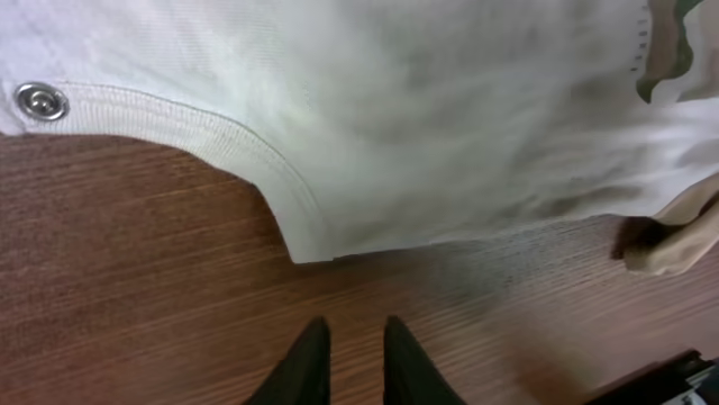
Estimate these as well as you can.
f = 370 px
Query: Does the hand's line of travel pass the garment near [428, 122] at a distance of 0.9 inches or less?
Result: no
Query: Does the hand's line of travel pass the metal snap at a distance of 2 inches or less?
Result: no
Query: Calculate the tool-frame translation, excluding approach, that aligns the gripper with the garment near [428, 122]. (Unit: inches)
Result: right 0.9 inches, up 1.6 inches
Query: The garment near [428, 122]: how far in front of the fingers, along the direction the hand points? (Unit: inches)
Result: 2.3 inches
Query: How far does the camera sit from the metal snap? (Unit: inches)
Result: 3.4 inches
